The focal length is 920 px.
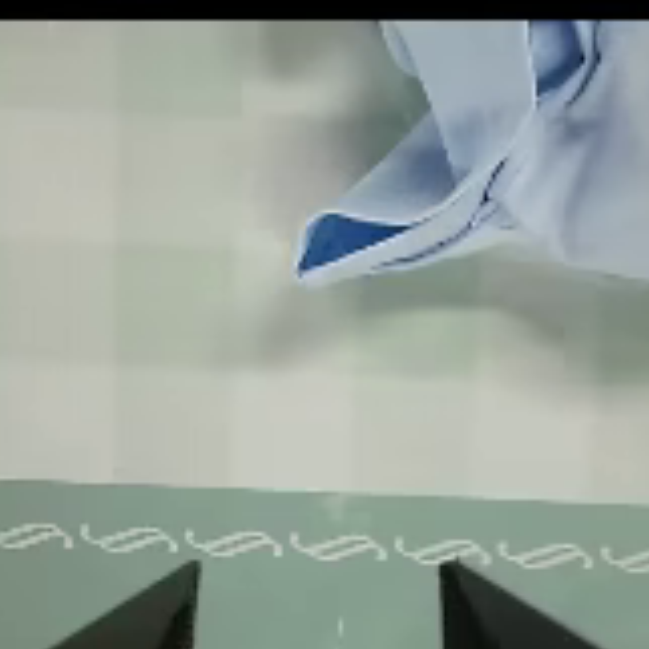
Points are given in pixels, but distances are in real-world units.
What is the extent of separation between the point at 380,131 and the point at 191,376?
102 millimetres

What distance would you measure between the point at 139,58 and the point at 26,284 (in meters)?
0.08

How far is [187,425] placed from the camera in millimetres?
311

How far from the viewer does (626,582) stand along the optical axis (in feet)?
1.03

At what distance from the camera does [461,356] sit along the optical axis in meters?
0.31

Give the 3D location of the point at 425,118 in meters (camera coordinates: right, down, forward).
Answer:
(0.032, -0.065, 0.303)

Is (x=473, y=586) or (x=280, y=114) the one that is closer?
(x=473, y=586)

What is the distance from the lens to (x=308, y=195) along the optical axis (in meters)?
0.31

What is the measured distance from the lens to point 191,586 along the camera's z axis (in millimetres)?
176

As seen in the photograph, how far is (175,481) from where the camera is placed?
311 mm

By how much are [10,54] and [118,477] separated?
0.14 m

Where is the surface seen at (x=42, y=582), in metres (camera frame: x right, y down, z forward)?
(-0.097, 0.089, 0.311)

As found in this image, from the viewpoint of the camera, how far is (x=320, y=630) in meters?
0.31

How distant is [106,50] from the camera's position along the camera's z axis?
0.31 meters

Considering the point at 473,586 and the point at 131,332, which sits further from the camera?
the point at 131,332

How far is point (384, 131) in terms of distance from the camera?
0.31 metres

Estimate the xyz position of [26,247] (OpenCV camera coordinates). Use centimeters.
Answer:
(-9.8, -2.5, 30.7)

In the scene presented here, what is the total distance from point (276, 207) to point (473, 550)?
0.13m

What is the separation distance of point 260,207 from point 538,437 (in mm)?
122

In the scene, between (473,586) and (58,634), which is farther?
(58,634)

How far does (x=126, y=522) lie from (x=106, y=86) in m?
0.14
